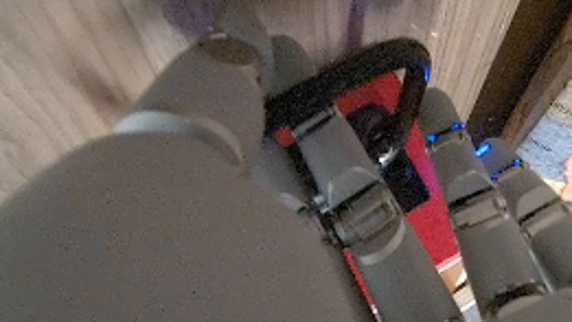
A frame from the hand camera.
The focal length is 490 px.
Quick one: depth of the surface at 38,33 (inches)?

6.1

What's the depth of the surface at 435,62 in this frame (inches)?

10.1

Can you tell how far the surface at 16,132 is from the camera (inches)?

7.2

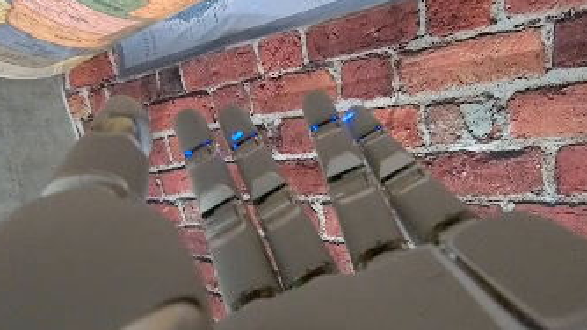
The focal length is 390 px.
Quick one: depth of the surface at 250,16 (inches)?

16.9

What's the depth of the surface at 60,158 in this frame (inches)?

40.4

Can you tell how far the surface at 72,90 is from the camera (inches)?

40.5

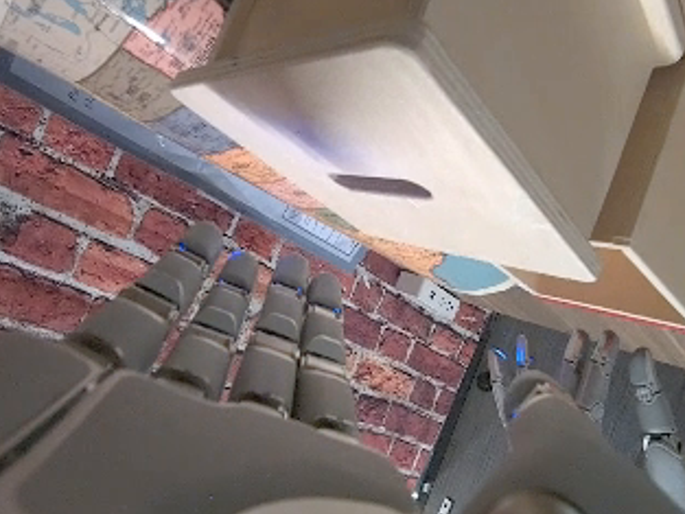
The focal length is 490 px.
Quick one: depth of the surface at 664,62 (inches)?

9.2

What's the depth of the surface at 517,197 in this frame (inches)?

6.6

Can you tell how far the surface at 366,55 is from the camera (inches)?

5.2

